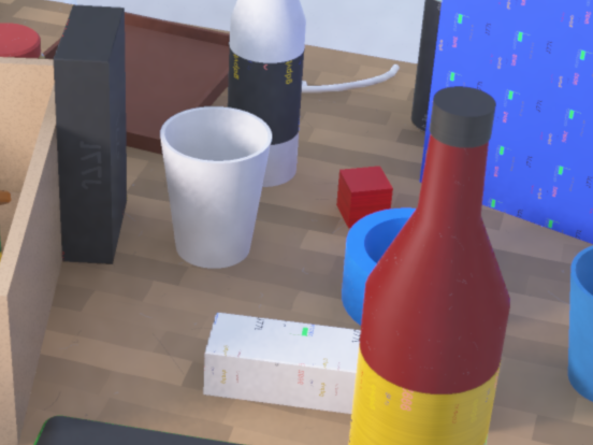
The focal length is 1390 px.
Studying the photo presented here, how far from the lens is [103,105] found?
975 millimetres

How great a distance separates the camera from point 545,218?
44.21 inches

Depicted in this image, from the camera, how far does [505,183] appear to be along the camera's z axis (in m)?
1.127

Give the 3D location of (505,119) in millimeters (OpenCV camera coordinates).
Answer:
(164, -81, 1100)

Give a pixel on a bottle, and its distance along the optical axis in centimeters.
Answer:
(430, 347), 70.3 centimeters

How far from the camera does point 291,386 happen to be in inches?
36.23

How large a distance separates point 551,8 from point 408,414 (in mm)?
420

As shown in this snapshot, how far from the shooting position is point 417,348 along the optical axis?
70.5cm

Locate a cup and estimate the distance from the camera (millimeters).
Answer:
(214, 188), 1004 millimeters

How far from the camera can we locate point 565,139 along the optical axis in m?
1.079

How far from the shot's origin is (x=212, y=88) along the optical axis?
1.259m

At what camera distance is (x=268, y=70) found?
109.4 cm

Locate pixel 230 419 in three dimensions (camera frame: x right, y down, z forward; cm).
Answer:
(-4.3, 13.0, 91.6)
